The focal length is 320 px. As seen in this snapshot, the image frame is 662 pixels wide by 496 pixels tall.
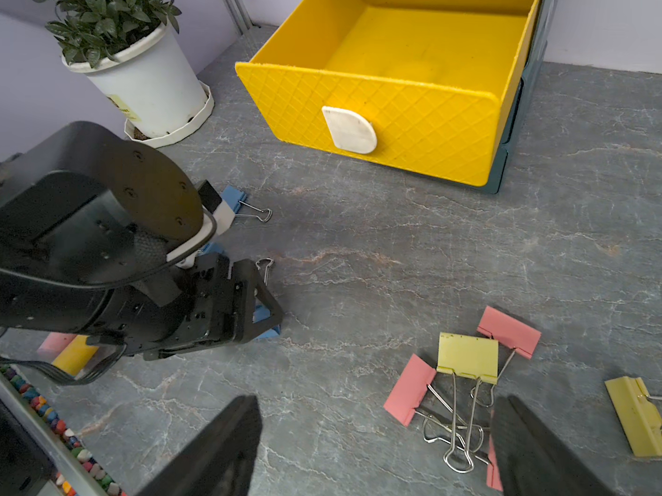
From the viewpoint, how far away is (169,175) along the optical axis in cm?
20.0

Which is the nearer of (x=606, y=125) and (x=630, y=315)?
(x=630, y=315)

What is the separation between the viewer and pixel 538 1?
0.191 metres

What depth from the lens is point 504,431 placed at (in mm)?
80

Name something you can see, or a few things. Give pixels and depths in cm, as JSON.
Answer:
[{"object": "tangled yellow binder clip", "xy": [467, 357], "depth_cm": 26.7}]

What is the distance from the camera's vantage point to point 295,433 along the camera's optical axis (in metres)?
0.301

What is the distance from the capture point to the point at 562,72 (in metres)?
0.435

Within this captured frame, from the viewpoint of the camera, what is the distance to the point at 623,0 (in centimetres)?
35.8

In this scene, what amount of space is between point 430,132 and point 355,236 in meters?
0.212

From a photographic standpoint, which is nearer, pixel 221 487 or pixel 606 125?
pixel 221 487

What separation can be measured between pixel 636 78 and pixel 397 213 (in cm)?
39.5

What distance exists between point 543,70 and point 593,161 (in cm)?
18.9

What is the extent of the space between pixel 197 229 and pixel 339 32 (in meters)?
0.231

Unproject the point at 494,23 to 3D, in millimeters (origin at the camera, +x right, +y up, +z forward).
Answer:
(150, 193, 267)

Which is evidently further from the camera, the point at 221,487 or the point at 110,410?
the point at 110,410

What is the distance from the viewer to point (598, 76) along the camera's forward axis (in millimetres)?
410

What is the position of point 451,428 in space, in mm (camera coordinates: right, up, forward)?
(104, -144, 263)

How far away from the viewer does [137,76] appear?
516mm
